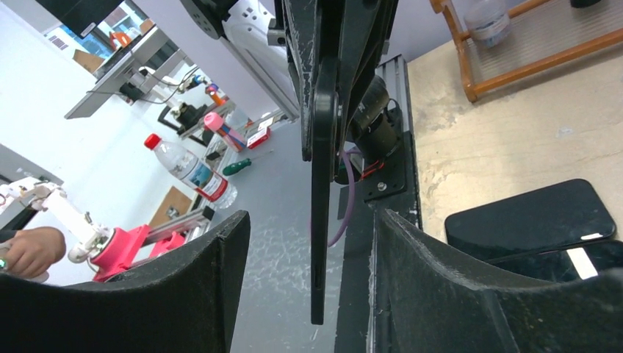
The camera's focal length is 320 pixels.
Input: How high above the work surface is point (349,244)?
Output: 0 mm
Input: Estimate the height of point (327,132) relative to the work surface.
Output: 280 mm
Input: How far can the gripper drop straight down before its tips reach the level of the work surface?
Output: 244 mm
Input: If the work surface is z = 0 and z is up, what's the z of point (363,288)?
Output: 0 mm
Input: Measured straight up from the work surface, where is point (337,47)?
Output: 282 mm
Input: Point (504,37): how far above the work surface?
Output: 23 mm
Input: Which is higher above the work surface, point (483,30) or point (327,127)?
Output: point (327,127)
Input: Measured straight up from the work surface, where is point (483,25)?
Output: 62 mm
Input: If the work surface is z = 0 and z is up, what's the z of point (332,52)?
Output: 282 mm
